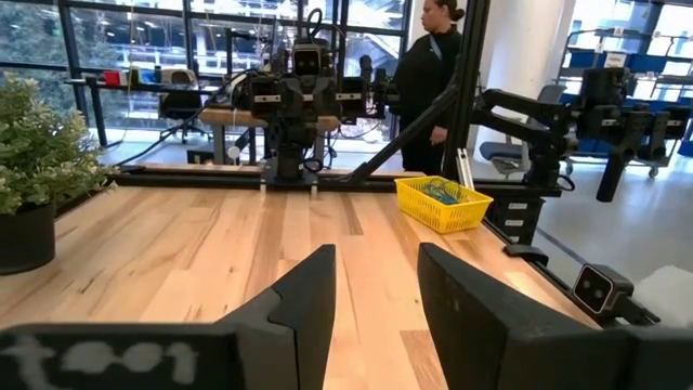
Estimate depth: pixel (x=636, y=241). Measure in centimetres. Its depth is about 244.2 cm.
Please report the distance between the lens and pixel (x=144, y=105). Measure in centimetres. It's about 364.5 cm away.
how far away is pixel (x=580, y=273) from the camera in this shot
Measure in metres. 0.416 m or so.
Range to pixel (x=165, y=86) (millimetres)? It's about 3537 mm away.
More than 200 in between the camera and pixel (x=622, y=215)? No
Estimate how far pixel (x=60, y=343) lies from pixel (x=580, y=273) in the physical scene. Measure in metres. Close to 0.495 m.
